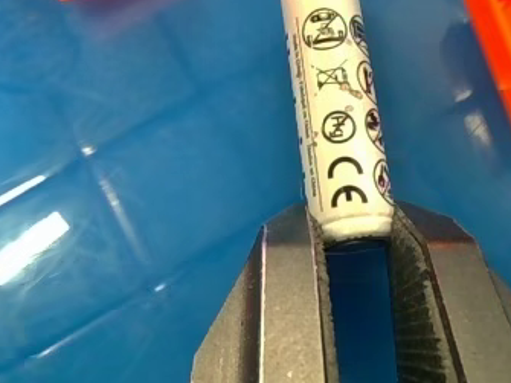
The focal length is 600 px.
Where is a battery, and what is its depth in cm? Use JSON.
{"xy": [337, 118], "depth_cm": 9.9}
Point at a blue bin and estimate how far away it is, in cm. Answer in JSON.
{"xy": [32, 180], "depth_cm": 12.0}
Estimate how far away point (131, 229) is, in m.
0.116
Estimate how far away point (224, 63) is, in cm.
12.3
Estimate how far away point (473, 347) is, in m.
0.065
